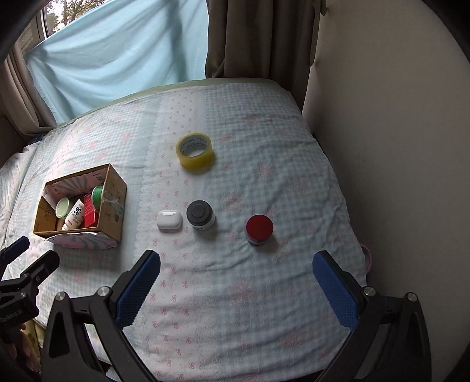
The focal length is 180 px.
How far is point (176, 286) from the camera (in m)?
0.324
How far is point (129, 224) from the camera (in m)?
0.390
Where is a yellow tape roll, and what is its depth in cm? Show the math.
Position in the image: (196, 141)
Edges: (177, 156), (211, 145)
Size in pixels = √((211 − 177)² + (156 − 145)²) = 36 px
Physical size ≈ 9.1 cm
Distance = focal length × physical size ÷ size in pixels = 180 × 9.1 ÷ 36 = 45.5 cm
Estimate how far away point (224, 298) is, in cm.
30.8
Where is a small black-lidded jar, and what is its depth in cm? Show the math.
Position in the image: (199, 214)
Edges: (189, 204), (211, 225)
Size in pixels = √((211 − 189)² + (225 − 204)²) = 30 px
Physical size ≈ 6.3 cm
Distance = focal length × physical size ÷ size in pixels = 180 × 6.3 ÷ 30 = 37.8 cm
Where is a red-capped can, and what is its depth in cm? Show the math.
Position in the image: (258, 230)
Edges: (259, 214), (259, 245)
Size in pixels = 245 − 214 = 31 px
Physical size ≈ 6.0 cm
Distance = focal length × physical size ÷ size in pixels = 180 × 6.0 ÷ 31 = 34.8 cm
